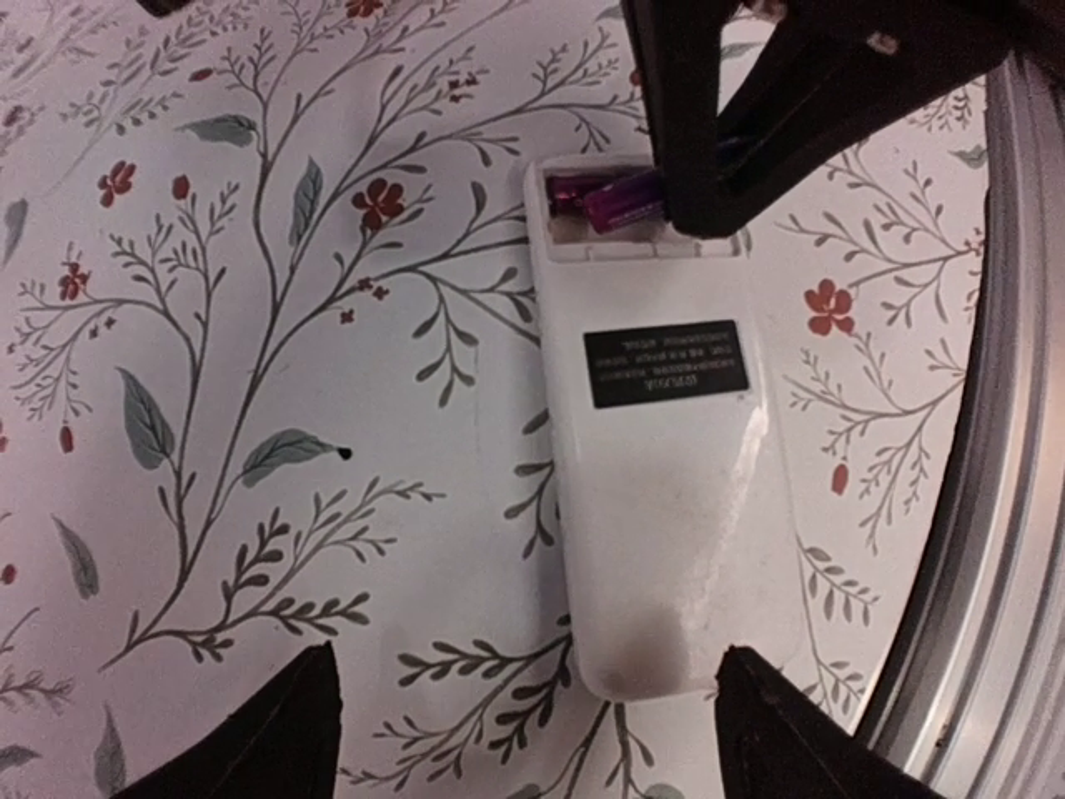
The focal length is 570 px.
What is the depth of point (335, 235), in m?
0.143
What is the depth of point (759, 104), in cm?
10.4
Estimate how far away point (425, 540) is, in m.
0.128
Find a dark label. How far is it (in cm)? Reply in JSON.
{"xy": [644, 365], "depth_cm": 12.2}
